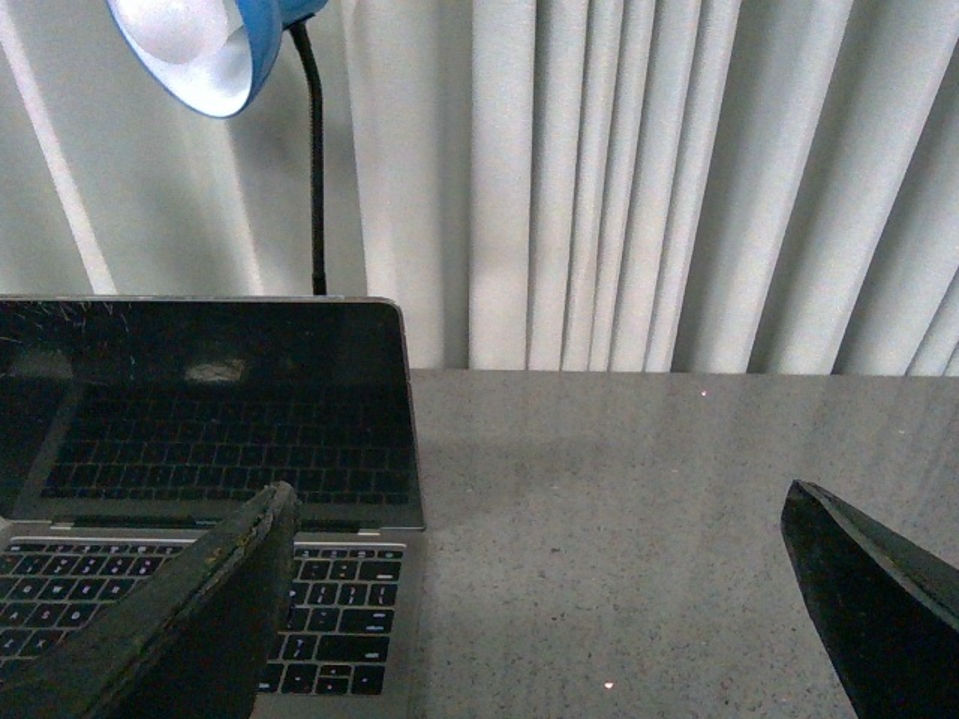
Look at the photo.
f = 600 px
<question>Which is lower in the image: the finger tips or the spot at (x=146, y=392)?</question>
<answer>The finger tips are lower in the image.</answer>
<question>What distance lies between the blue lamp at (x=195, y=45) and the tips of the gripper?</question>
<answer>Looks like 37.1 centimetres.</answer>
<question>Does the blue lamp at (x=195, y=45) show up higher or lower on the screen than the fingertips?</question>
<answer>In the image, the blue lamp at (x=195, y=45) appears higher than the fingertips.</answer>
